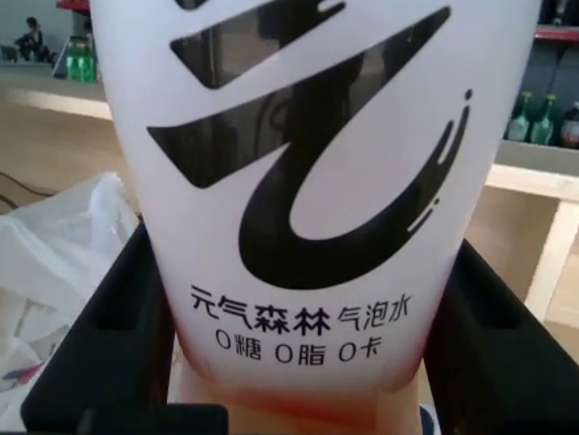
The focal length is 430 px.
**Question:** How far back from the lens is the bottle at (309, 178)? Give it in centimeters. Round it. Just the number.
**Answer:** 6

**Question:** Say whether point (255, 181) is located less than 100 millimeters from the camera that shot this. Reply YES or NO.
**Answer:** YES

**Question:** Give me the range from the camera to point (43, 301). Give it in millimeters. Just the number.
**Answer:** 380

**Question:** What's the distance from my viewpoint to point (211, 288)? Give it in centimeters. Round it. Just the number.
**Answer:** 7

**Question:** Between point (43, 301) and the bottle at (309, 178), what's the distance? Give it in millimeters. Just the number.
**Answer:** 399

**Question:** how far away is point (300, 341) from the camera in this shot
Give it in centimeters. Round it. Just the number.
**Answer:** 8

